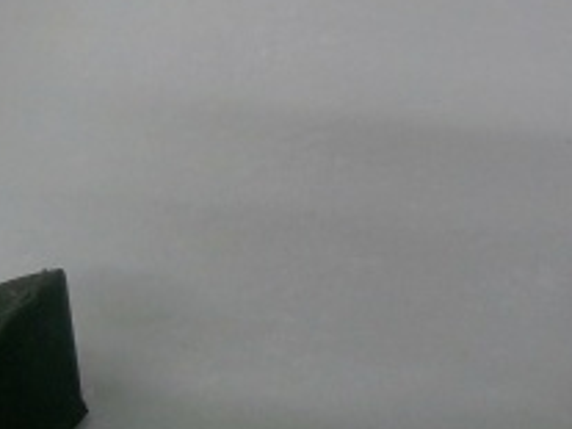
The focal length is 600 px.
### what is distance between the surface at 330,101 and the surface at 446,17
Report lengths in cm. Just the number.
3.8

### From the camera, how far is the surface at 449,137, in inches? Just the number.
4.9

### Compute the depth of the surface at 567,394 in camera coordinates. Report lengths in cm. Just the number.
9.8

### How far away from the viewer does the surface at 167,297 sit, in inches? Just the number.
4.4

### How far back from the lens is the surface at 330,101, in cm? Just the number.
13.3

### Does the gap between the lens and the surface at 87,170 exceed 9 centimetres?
yes

